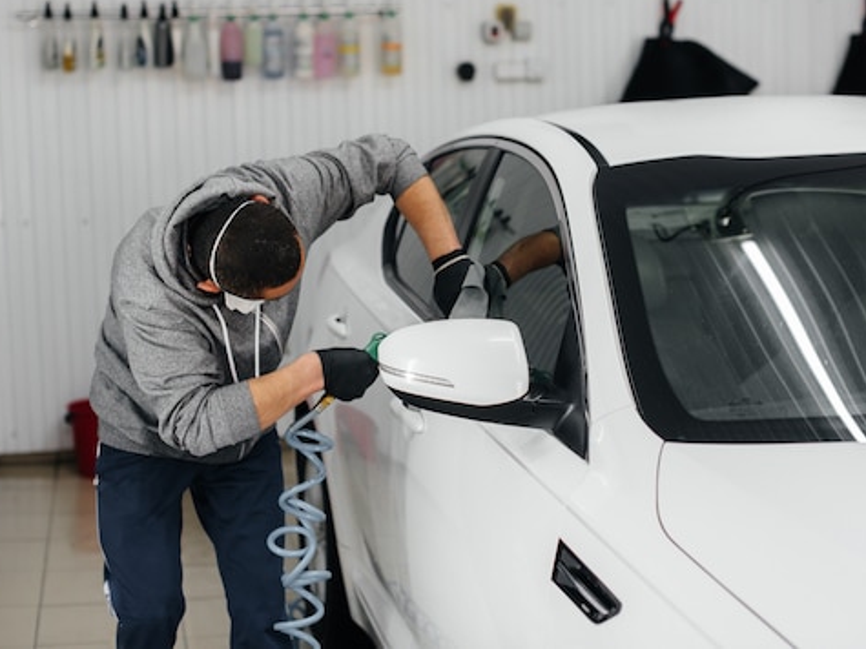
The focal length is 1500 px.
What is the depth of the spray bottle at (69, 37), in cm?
557.0
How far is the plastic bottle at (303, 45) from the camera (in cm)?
569.1
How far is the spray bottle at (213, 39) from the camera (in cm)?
569.1
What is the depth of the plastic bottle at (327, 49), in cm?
573.4
